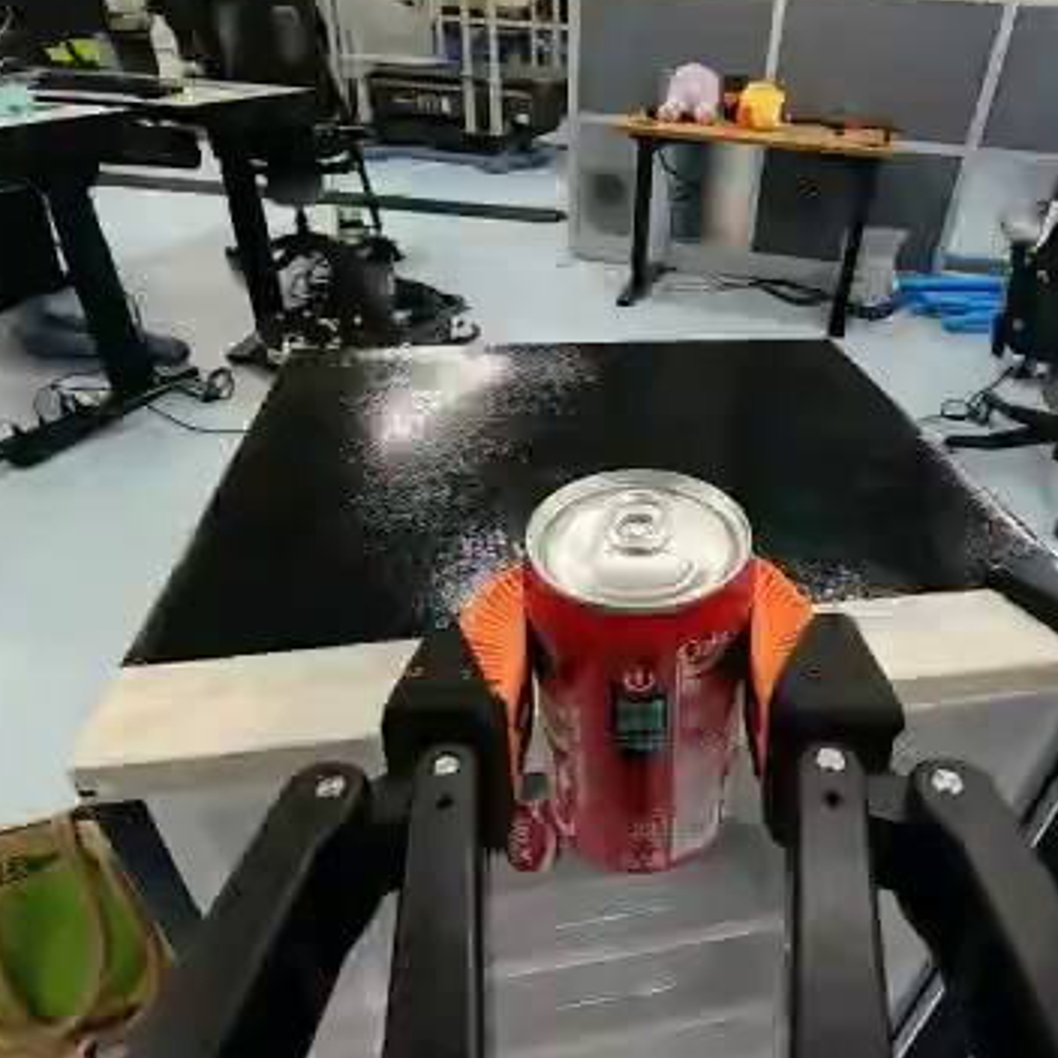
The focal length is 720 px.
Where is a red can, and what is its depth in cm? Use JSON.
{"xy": [659, 692], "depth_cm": 16.8}
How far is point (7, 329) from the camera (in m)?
2.53
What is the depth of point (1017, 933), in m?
0.10
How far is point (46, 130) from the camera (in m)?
1.49
